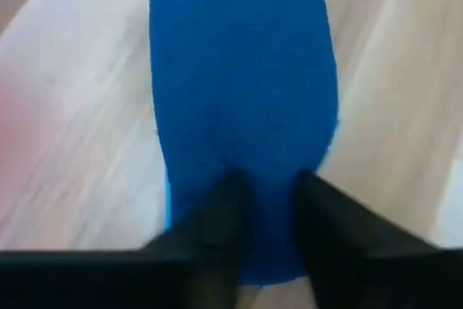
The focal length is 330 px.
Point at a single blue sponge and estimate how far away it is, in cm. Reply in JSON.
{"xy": [243, 134], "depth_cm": 9.9}
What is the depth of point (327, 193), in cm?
8.5
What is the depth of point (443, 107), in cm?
10.2
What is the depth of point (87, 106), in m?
0.11
